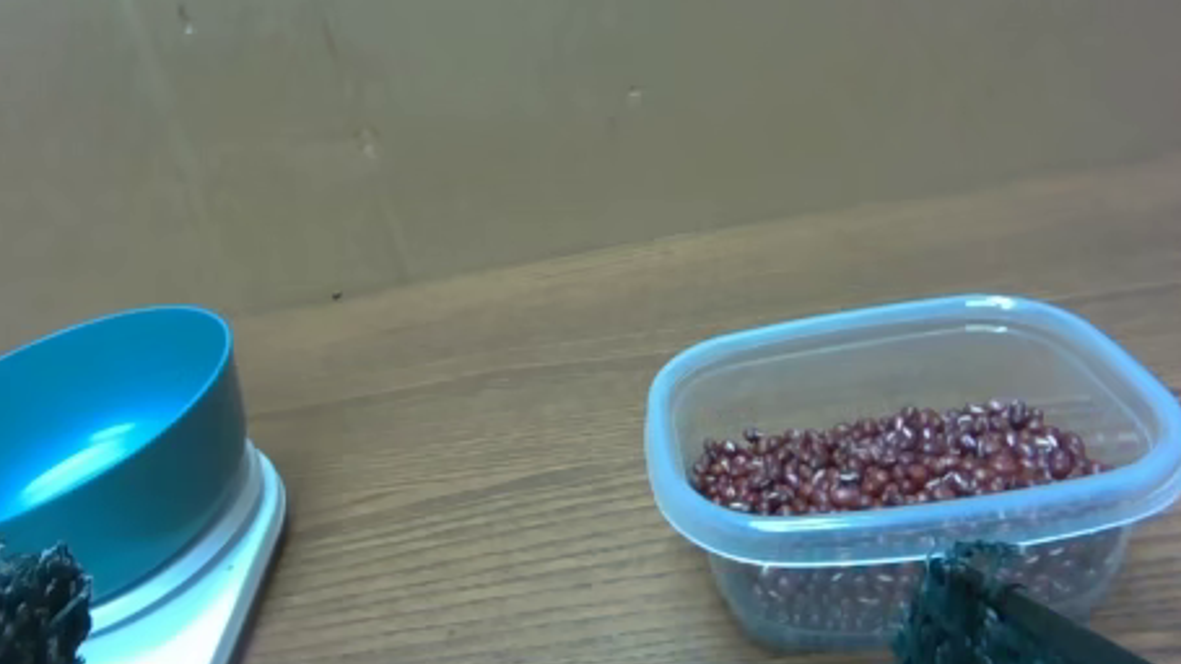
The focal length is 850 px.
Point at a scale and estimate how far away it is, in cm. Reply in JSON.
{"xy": [164, 634], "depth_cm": 33.7}
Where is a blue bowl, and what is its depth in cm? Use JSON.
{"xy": [73, 447], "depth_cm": 43.2}
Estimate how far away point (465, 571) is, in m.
0.36
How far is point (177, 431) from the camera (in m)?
0.33
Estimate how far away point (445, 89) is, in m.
0.58
